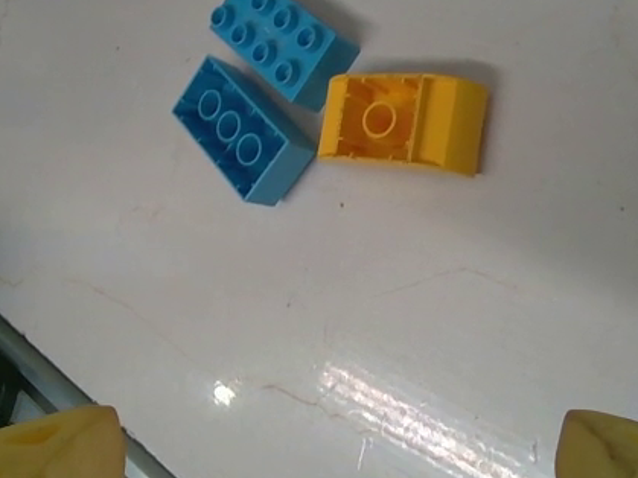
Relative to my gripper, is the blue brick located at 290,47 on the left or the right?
Left, as far as I can tell.

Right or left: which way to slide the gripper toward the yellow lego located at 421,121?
Right for the yellow lego located at 421,121.

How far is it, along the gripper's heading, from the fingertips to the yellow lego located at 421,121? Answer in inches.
Still 5.0 inches.

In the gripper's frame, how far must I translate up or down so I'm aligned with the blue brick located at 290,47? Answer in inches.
It's 1.1 inches up in the gripper's frame.

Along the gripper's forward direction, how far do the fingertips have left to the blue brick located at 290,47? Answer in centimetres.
Roughly 17.7 centimetres.

